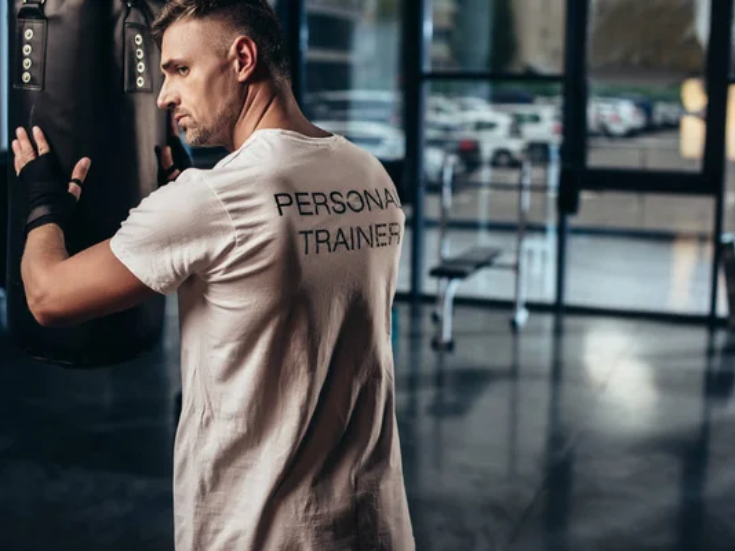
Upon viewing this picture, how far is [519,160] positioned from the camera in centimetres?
732

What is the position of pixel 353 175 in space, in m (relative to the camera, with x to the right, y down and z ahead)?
(-0.02, -0.14, 1.54)

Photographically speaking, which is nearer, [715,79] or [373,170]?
[373,170]

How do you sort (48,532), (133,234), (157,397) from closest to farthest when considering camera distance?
(133,234) < (48,532) < (157,397)

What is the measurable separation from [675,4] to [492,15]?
119 cm

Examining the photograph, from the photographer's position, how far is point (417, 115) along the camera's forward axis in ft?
24.0

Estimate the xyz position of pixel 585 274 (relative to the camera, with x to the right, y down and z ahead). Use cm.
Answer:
(155, 0, 758)

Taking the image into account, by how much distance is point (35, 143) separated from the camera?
189cm

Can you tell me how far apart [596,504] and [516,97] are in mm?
3943

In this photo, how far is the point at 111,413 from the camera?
4833mm

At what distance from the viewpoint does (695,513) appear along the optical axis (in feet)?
12.3

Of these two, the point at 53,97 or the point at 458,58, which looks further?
the point at 458,58

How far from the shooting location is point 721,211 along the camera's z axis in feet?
22.1

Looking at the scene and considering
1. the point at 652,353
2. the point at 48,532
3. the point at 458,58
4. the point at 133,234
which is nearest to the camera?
the point at 133,234

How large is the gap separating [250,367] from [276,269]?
0.49ft

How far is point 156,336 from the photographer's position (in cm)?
229

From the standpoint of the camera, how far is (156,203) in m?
1.44

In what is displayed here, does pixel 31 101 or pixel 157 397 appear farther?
pixel 157 397

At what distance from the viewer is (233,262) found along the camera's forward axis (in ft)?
4.70

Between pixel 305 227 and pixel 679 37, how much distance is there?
231 inches

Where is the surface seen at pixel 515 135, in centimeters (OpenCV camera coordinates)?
(100, -95, 725)

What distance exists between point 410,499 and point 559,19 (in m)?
4.08

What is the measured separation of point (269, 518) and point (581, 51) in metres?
5.77
